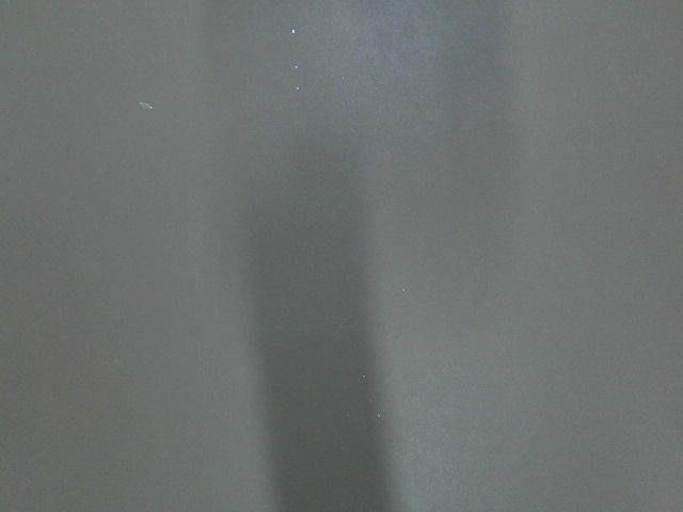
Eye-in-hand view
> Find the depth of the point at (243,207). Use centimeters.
Roughly 40.5 cm.
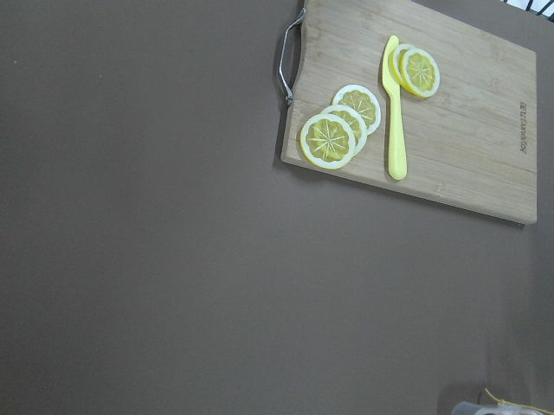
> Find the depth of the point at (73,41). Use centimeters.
Roughly 37.4 cm.
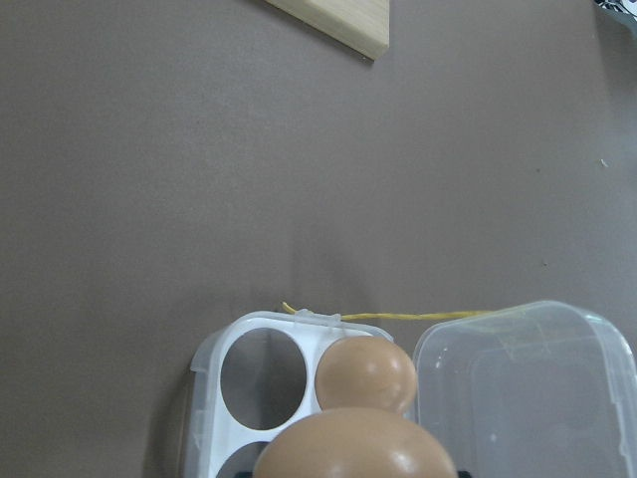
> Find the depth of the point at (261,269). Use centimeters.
Roughly 25.0 cm.
